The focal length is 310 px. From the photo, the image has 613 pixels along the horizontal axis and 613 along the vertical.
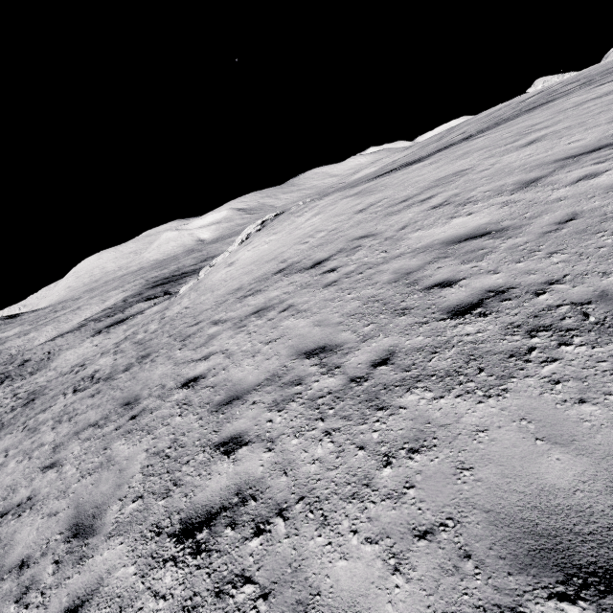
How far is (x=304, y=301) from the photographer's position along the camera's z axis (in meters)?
7.73

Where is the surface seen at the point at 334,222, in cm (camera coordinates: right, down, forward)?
(121, -358, 1308)

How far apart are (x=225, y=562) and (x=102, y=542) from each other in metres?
2.15

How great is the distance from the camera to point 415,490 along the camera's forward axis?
2.42 meters

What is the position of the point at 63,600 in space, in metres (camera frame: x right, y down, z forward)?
(-2.59, 3.13, 3.26)

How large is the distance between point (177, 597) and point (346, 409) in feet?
7.42

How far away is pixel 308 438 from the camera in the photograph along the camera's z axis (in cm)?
351

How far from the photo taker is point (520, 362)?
3.02 m

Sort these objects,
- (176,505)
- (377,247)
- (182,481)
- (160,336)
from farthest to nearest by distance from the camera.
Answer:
(160,336), (377,247), (182,481), (176,505)

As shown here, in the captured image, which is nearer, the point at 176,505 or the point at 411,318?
the point at 176,505

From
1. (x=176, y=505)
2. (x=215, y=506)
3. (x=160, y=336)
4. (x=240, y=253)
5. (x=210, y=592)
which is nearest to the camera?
(x=210, y=592)

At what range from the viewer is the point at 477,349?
3467 mm

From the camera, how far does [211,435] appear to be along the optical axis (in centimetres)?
460

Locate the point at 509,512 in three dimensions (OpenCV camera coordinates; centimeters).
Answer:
(133, 135, 201)

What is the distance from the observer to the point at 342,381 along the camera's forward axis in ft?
13.5

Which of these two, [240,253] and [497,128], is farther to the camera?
[240,253]

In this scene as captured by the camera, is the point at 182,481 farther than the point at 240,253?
No

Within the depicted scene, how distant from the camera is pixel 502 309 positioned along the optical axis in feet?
12.7

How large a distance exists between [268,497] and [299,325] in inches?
148

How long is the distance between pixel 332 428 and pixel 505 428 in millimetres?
1678

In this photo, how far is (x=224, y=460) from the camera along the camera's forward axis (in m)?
3.93

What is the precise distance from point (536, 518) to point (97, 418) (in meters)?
9.68

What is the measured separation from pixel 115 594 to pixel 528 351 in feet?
15.5
